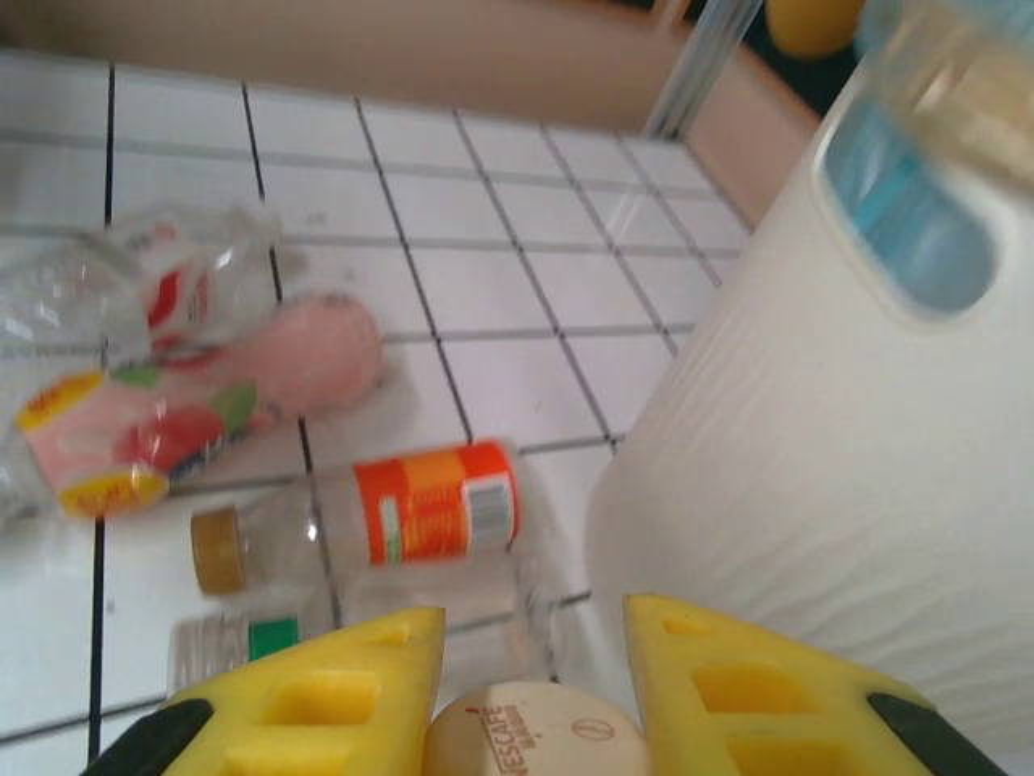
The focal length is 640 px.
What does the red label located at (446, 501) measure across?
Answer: Approx. 5.1 centimeters
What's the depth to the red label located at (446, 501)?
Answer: Approx. 30.2 centimeters
